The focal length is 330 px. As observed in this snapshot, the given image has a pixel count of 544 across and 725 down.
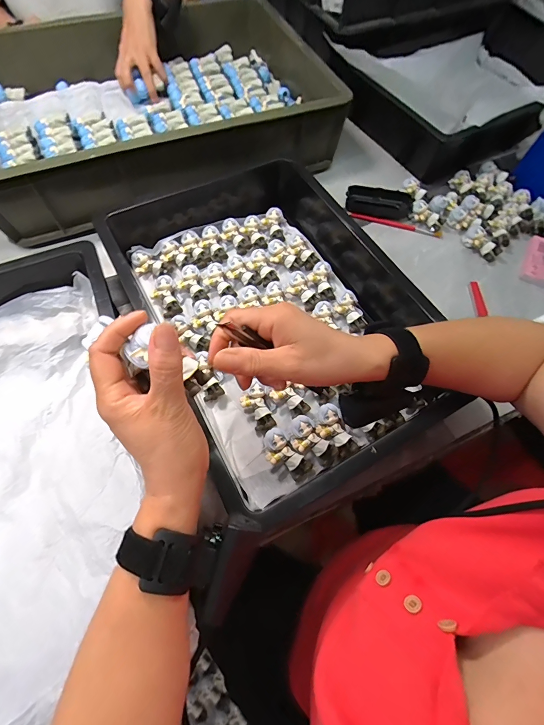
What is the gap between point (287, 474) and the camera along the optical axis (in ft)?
1.210

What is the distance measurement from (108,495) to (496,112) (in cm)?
82.7

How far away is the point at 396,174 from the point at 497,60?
221 mm

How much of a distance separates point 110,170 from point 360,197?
1.277ft

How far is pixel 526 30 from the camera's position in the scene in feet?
1.538

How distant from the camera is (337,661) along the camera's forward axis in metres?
0.210

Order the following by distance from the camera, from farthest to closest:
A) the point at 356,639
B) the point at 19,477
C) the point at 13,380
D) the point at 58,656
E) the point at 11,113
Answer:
the point at 11,113 > the point at 13,380 > the point at 19,477 > the point at 58,656 > the point at 356,639

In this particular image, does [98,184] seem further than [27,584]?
Yes

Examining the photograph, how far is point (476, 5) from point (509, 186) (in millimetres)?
312

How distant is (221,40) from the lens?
25.24 inches

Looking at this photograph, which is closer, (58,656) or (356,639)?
(356,639)

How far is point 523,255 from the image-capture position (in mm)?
467

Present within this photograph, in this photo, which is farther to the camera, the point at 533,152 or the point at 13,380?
the point at 533,152

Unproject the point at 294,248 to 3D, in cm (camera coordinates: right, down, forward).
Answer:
(3.4, -17.2, 49.4)

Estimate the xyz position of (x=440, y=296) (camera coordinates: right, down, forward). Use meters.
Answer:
(0.254, -0.100, 0.494)

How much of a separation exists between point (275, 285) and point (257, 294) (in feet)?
0.095

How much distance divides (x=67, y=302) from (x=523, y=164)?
65.5cm

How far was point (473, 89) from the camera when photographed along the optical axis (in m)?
0.595

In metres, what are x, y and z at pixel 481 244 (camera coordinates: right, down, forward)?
(0.305, -0.172, 0.477)

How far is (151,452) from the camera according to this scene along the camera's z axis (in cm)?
20.8

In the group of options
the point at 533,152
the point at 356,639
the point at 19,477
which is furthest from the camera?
the point at 533,152

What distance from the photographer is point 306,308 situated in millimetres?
466

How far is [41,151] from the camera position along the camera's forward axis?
0.519 metres
